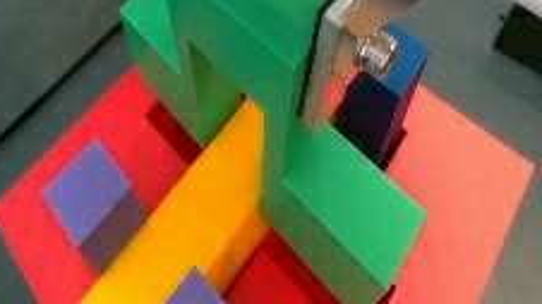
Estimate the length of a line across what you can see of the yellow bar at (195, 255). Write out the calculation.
True size: about 4.8 cm
Edges: (147, 222), (230, 279)
Size in pixels = sqrt((230 - 147)^2 + (279 - 222)^2) = 101 px
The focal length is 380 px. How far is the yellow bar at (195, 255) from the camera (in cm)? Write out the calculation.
Distance = focal length * true size / size in pixels = 380 * 4.8 / 101 = 18.1 cm
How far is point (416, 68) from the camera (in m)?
0.18
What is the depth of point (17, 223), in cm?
22.2
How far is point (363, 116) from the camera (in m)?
0.20
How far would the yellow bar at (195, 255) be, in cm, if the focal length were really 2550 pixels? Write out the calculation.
Distance = focal length * true size / size in pixels = 2550 * 4.8 / 101 = 121.2 cm
